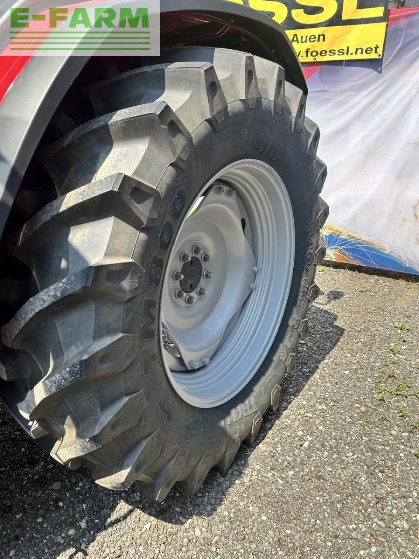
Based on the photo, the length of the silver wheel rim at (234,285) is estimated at 1.00 m.
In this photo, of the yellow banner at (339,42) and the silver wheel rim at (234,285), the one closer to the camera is the silver wheel rim.
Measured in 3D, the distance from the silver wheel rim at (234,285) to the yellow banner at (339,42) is 1.98 m.
